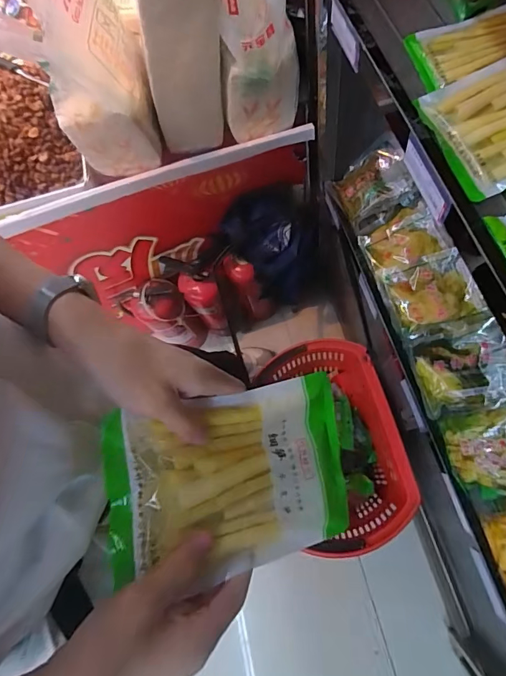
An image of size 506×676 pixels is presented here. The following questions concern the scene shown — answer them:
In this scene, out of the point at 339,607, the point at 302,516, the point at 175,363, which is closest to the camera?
the point at 175,363

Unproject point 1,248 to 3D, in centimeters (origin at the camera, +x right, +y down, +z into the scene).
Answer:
(-20.5, -8.1, 35.3)

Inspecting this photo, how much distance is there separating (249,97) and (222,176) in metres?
0.20

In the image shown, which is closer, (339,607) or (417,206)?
(417,206)

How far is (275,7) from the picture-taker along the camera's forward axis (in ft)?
1.69

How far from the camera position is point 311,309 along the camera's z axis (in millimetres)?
1548

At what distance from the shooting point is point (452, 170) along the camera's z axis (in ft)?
1.30

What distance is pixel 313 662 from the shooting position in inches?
68.72

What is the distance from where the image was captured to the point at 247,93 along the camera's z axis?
68.6 cm

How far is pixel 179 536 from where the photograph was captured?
36.0cm

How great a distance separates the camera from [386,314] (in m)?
0.86

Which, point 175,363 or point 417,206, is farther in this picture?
point 417,206

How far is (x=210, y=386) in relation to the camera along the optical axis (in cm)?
35.7

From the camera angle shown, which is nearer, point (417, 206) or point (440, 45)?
point (440, 45)

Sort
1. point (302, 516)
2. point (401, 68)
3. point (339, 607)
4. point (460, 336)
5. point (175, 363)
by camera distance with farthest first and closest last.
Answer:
point (339, 607)
point (460, 336)
point (401, 68)
point (302, 516)
point (175, 363)

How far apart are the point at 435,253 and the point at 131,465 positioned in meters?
0.71

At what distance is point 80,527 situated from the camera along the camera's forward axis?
373 millimetres

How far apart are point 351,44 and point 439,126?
0.618ft

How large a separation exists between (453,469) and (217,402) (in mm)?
563

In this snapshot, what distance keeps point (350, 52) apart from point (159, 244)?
703mm

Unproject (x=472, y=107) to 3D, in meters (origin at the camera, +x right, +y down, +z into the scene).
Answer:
(0.251, -0.263, 0.400)

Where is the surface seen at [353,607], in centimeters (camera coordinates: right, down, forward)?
(41.7, 102.0, 181.6)

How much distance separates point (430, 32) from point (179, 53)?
393mm
